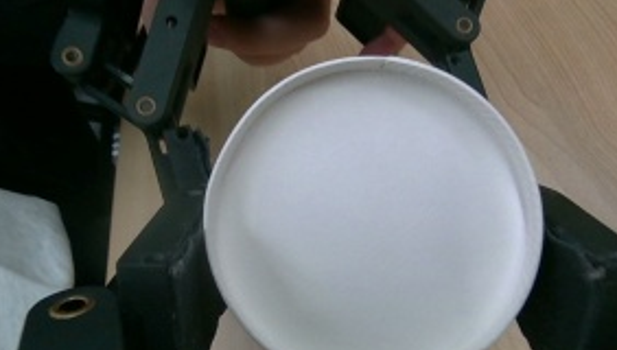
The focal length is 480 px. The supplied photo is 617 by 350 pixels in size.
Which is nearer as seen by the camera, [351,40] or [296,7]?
[296,7]

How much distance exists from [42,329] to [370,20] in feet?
0.434

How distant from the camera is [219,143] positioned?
12.08 inches

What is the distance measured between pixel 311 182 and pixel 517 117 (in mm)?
197

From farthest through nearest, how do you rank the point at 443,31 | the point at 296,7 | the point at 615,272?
the point at 296,7
the point at 443,31
the point at 615,272

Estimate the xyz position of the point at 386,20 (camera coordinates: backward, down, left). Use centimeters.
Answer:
(-14.5, -4.7, -2.4)

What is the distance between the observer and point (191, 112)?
0.335 m

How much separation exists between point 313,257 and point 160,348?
27mm

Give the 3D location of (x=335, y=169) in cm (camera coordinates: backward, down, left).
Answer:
(-7.8, -0.1, -0.5)

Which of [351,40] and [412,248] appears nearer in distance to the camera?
[412,248]

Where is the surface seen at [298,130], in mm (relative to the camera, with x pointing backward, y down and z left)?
(-79, -7, 2)

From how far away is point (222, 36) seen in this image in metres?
0.178

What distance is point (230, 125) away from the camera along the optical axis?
0.313 metres

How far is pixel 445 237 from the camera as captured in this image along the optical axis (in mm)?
75

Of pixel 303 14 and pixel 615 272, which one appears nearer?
pixel 615 272

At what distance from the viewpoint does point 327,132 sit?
7.8 cm

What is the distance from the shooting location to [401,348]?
0.239ft

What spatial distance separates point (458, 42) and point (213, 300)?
0.097 meters

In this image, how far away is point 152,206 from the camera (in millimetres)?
296

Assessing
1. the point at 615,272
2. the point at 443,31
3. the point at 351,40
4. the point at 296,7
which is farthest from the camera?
the point at 351,40

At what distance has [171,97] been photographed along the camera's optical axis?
0.125m

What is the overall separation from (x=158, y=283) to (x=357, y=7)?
121mm

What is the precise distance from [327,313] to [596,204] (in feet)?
0.578
